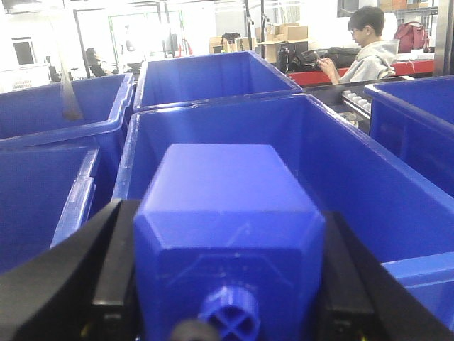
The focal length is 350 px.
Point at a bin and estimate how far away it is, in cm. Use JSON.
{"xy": [188, 81], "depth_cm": 111.8}
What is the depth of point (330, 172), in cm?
59.7
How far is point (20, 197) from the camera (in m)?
0.55
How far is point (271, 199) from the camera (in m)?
0.09
